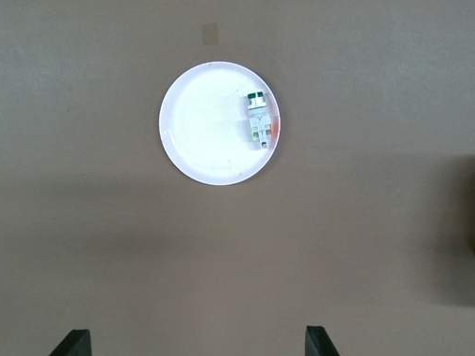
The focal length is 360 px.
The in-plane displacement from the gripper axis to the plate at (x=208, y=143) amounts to 1.4 cm left and 11.3 cm up.
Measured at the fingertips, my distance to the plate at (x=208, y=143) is 43.8 cm.
